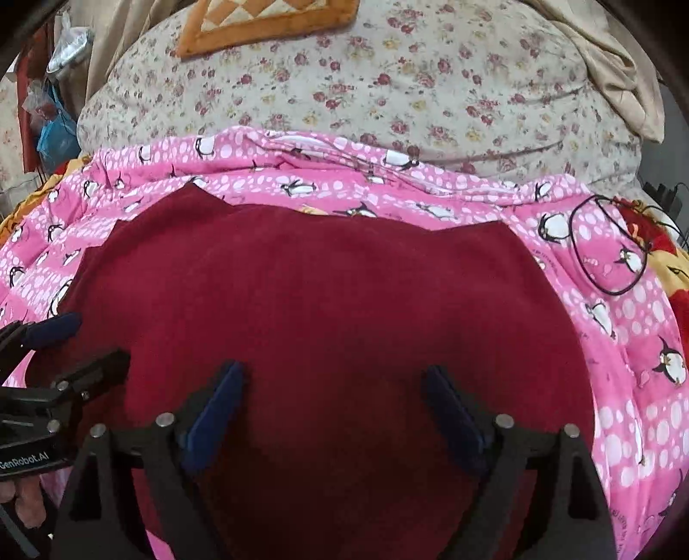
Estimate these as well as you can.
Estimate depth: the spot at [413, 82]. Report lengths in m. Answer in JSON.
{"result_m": 0.315}
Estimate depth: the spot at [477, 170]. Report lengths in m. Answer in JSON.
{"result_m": 0.321}
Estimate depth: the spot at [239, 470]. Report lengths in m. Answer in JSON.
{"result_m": 0.087}
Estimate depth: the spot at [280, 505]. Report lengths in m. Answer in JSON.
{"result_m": 0.079}
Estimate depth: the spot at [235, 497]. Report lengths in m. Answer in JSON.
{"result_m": 0.080}
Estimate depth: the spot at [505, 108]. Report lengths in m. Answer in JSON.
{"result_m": 0.294}
